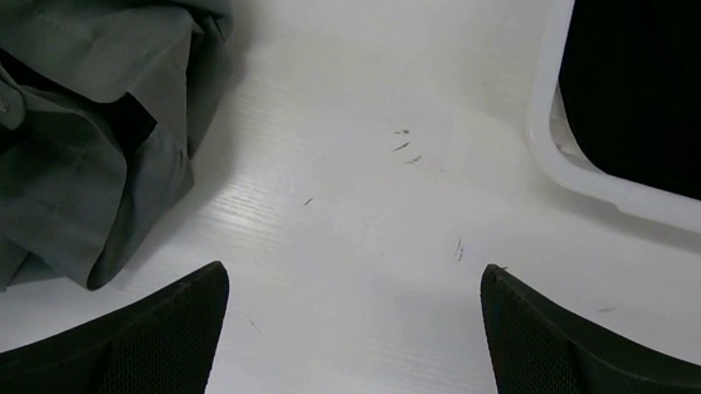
Q1. In which direction, left or right, would the white basket at pixel <639, 200> need to slide to be horizontally centred in this wrist-camera image?
A1. Left.

Q2. To place the white basket at pixel <639, 200> at the grey fabric at pixel <93, 13>, which direction across the image would it travel, left or right?
A2. Left.

Q3. With respect to the grey fabric at pixel <93, 13>, does the white basket at pixel <639, 200> appear down or up in the frame?
A3. Down.

